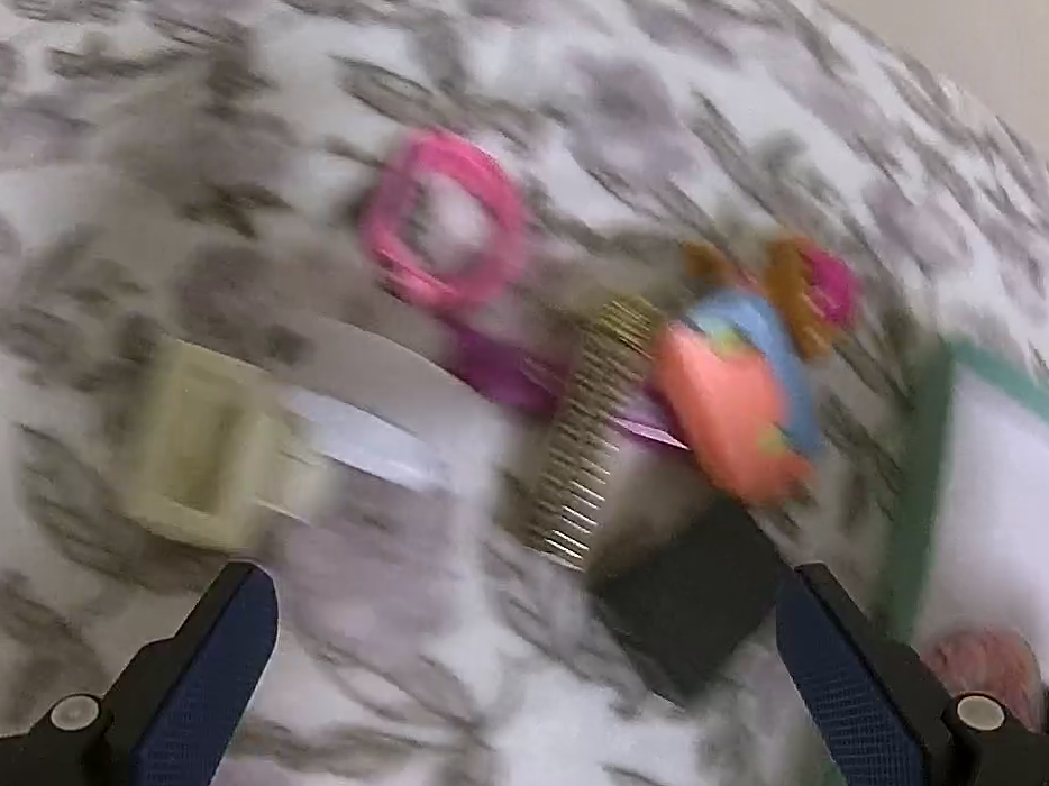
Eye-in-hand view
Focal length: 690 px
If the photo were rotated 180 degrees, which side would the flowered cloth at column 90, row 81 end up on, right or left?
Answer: Right
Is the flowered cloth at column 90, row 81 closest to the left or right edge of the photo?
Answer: Left
